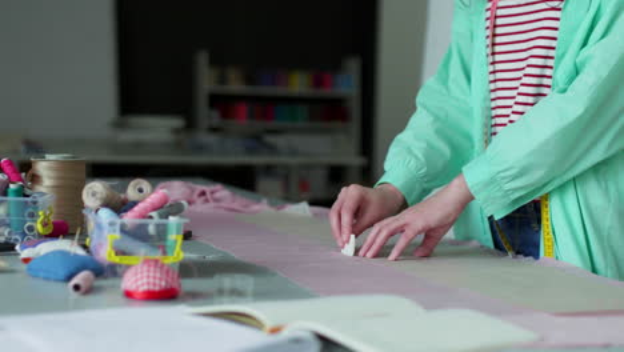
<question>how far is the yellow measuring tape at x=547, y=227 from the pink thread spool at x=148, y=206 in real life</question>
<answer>Around 0.86m, point to point.</answer>
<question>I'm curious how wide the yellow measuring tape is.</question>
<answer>roughly 0.02m</answer>
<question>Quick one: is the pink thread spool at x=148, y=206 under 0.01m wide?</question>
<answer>no</answer>
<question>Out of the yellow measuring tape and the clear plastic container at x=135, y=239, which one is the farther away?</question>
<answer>The yellow measuring tape is the more distant one.</answer>
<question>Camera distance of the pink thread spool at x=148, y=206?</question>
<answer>Depth: 1.97m.</answer>
